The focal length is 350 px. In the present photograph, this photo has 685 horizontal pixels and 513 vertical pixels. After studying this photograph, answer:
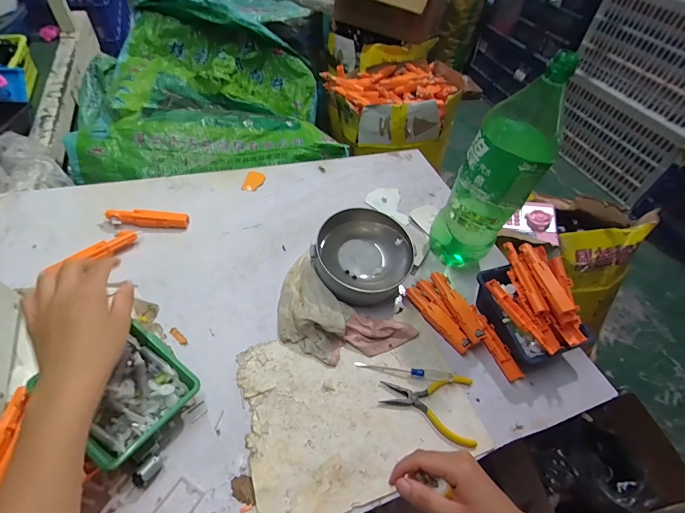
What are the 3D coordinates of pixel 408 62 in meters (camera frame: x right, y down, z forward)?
(0.187, -0.551, 1.007)

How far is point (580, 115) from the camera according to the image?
163.5 cm

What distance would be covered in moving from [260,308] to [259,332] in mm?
37

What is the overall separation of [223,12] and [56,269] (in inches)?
31.49

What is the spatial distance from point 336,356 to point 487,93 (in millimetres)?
2238

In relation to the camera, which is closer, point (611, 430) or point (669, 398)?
point (611, 430)

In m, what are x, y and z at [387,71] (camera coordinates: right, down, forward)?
(0.130, -0.539, 1.029)

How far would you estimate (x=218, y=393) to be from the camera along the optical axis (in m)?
0.427

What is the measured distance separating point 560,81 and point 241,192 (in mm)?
510

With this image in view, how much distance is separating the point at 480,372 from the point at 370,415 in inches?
6.56

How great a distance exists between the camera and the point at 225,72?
2.949 feet

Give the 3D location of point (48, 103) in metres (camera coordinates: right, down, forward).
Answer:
(-0.644, -0.336, 0.778)

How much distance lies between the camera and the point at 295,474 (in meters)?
0.381

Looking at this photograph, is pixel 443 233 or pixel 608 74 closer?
pixel 443 233

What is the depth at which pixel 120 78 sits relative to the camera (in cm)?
81.5

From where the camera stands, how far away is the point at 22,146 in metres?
0.635

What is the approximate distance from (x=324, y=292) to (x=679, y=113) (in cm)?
144.2

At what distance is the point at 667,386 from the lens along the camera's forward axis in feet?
3.806

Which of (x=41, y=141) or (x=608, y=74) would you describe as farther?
(x=608, y=74)

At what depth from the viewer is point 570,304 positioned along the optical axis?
45.5 centimetres

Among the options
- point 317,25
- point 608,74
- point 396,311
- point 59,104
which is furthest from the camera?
point 608,74

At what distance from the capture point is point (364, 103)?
905 mm

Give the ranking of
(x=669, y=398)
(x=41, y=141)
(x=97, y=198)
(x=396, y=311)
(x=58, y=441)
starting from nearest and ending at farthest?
(x=58, y=441)
(x=396, y=311)
(x=97, y=198)
(x=41, y=141)
(x=669, y=398)
